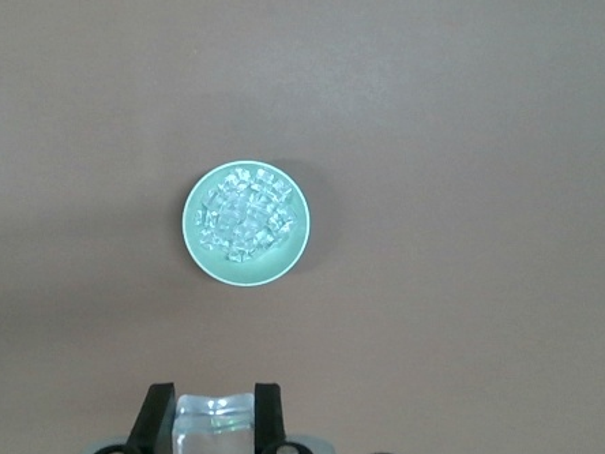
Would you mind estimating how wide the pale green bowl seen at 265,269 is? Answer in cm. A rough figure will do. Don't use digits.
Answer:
Thirteen centimetres.
